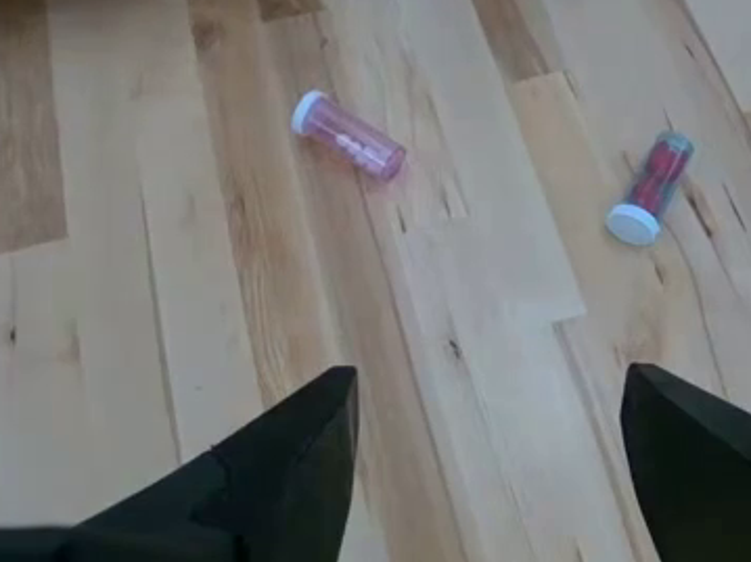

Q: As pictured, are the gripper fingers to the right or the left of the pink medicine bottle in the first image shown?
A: Left
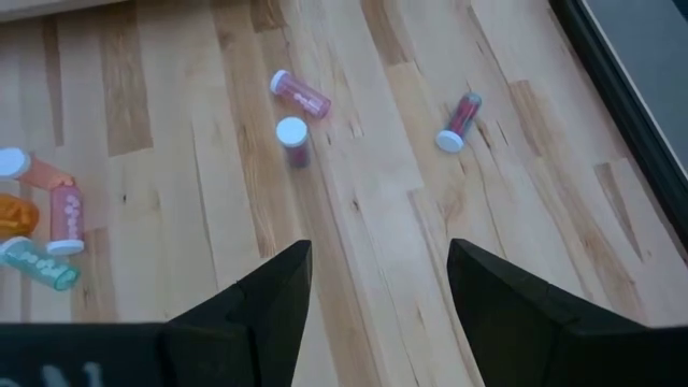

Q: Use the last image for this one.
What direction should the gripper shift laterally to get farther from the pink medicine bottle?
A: Right
